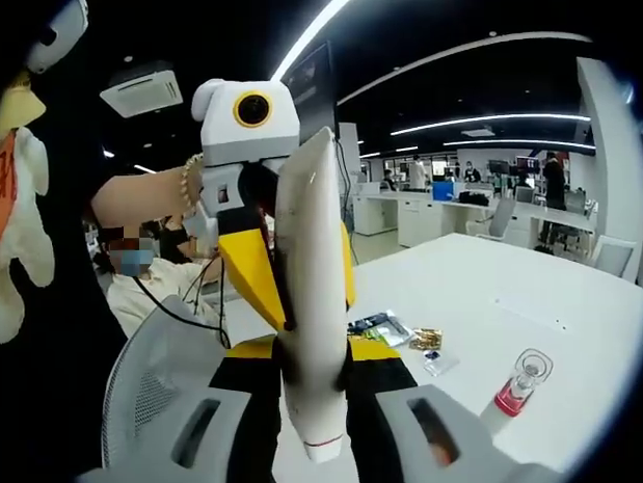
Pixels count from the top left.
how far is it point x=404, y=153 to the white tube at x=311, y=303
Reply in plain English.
My estimate is 244.9 inches.

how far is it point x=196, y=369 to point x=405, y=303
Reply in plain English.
My estimate is 19.2 inches.

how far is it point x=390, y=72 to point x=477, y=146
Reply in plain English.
My estimate is 145.7 inches.

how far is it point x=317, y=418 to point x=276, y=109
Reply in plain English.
My estimate is 7.6 inches.

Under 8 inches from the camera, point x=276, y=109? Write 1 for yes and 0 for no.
1

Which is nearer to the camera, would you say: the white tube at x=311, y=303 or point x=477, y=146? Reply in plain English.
the white tube at x=311, y=303

